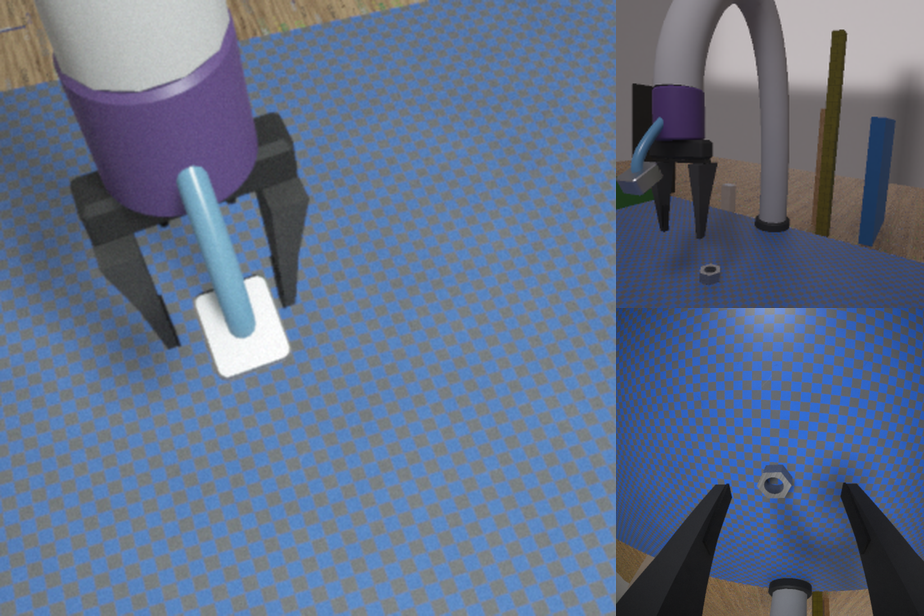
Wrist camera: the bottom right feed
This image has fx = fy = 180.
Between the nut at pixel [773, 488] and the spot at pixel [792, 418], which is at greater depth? the nut at pixel [773, 488]
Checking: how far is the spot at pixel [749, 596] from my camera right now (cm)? 178.4 cm
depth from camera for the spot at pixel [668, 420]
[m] 0.196 m
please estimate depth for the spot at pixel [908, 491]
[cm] 18.5 cm
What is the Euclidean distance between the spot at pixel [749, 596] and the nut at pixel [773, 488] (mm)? 2248 mm
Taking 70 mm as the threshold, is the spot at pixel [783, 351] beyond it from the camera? yes
